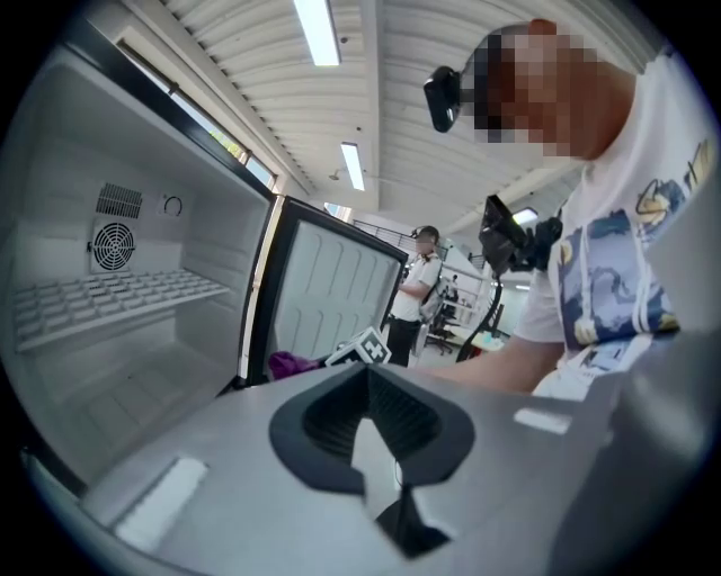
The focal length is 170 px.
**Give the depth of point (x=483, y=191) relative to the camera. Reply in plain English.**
The picture puts point (x=483, y=191) at a depth of 202 cm.

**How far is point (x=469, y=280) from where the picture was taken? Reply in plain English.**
The distance from the camera to point (x=469, y=280) comes out to 357 cm.

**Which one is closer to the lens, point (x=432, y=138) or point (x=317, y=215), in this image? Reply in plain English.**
Between point (x=432, y=138) and point (x=317, y=215), the lens is nearest to point (x=317, y=215).

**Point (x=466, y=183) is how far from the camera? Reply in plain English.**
As far as I can tell, point (x=466, y=183) is 202 cm from the camera.

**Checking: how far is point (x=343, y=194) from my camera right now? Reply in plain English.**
Point (x=343, y=194) sits 373 cm from the camera.

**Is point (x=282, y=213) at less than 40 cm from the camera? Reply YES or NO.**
YES

